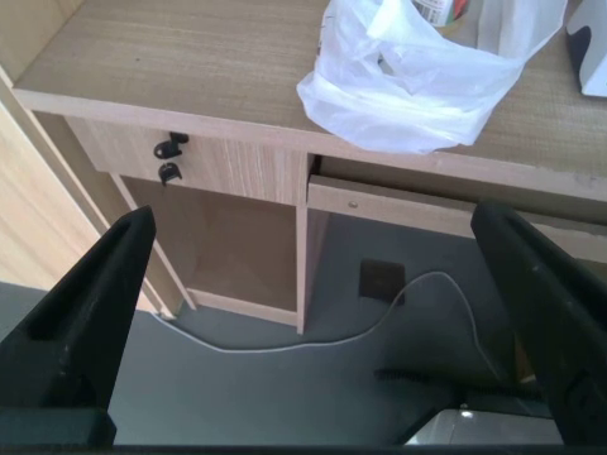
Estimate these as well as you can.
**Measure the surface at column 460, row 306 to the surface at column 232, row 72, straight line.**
Roughly 872 millimeters.

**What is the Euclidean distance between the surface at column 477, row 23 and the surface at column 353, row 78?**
Roughly 237 millimeters.

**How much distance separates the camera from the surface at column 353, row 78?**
Roughly 329 millimeters.

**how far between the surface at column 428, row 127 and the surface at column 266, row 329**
Roughly 778 millimeters.

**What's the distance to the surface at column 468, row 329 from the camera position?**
Roughly 1048 millimeters.

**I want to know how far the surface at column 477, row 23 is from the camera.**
Roughly 475 millimeters.

